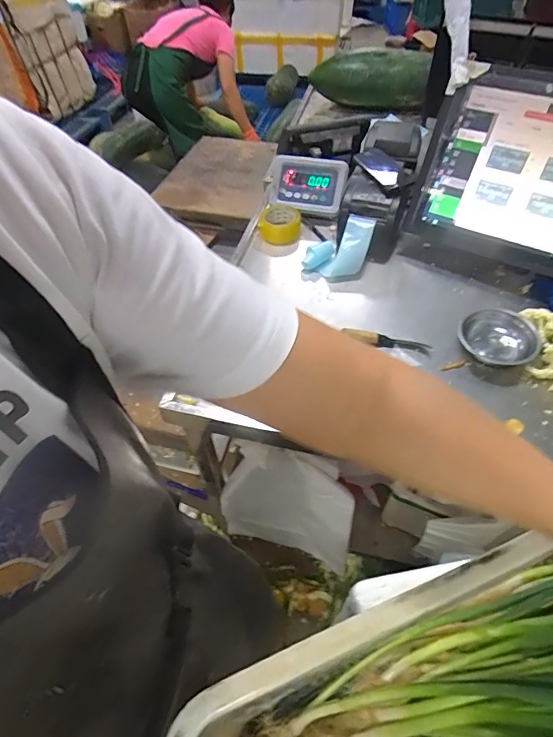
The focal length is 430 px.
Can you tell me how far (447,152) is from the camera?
35.62 inches

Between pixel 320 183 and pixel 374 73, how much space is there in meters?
0.74

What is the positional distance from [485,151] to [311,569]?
1197mm

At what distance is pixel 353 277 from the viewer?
1025 millimetres

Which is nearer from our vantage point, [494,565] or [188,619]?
[494,565]

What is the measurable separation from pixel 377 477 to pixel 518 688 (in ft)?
2.27

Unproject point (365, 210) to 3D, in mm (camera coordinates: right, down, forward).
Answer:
(207, -367, 991)

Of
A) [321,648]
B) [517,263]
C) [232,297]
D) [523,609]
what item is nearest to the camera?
[232,297]

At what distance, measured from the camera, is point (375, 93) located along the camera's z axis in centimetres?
152.4

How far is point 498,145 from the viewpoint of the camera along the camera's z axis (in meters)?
0.84

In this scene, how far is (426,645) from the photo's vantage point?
465 mm

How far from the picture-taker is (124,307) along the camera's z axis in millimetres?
207

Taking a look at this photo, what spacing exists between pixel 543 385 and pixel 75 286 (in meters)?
0.84

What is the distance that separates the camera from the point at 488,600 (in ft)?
1.51

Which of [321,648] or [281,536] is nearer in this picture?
[321,648]

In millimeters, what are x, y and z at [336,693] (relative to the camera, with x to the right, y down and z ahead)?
(64, 349, 458)

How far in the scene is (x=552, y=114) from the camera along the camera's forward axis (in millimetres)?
786

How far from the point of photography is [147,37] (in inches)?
78.74

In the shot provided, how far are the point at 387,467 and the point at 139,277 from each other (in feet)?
0.69

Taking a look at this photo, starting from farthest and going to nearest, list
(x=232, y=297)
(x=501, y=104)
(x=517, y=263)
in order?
(x=517, y=263), (x=501, y=104), (x=232, y=297)

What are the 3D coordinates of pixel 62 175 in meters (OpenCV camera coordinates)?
(-0.091, -0.082, 0.181)

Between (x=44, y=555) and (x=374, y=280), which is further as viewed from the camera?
(x=374, y=280)

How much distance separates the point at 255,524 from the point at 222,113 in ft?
7.83
